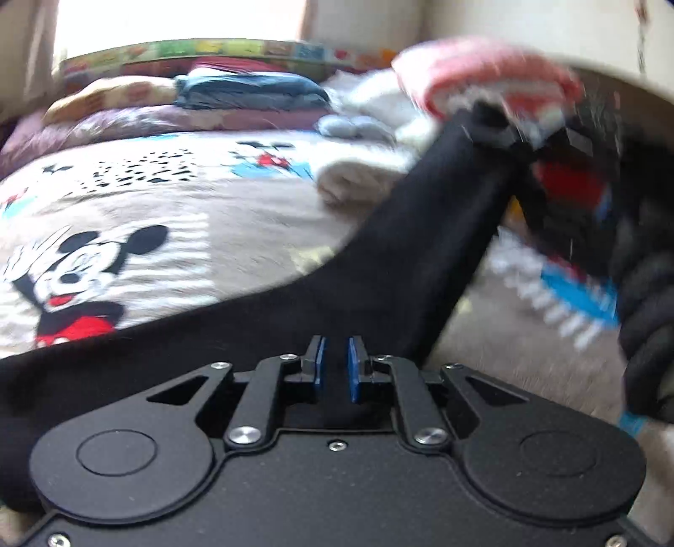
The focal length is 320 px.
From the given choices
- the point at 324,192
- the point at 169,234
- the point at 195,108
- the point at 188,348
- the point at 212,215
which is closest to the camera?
the point at 188,348

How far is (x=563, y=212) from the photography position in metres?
0.184

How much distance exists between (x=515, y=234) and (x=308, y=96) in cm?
93.4

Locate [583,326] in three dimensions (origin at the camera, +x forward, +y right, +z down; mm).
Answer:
(262, 268, 61)

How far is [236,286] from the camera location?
246 millimetres

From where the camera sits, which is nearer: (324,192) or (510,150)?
(510,150)

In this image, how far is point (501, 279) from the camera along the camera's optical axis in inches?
12.62

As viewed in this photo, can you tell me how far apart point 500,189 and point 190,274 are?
253 mm

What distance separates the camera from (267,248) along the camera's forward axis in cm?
30.3

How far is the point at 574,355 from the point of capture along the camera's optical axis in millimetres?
223

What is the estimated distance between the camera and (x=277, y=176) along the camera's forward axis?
0.500 meters

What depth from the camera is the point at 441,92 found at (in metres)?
0.744

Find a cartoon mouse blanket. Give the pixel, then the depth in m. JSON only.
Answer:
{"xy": [148, 210], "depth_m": 0.349}

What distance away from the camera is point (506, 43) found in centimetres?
70.5

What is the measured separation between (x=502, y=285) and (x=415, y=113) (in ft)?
3.088

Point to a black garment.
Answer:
(400, 252)

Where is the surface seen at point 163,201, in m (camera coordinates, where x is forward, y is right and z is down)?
(0.375, -0.239, -0.095)

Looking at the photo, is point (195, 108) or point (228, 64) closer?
point (195, 108)

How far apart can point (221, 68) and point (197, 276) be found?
47.87 inches
